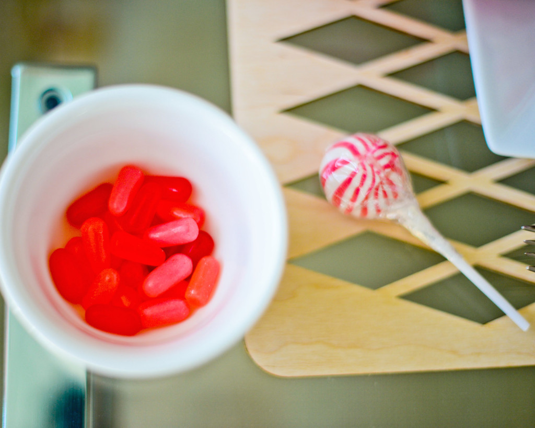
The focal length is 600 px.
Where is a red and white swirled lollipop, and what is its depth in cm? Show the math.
Location: (393, 199)
Endpoints: (330, 146), (528, 325)
Span in pixels = sqrt((528 - 330)^2 + (325 - 146)^2) = 267 px
Actual span ≈ 9.0 cm
Distance = focal length * actual span / span in pixels = 600 * 9.0 / 267 = 20.2 cm
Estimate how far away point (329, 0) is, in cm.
22.6
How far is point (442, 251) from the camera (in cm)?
20.8
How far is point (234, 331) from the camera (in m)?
0.157
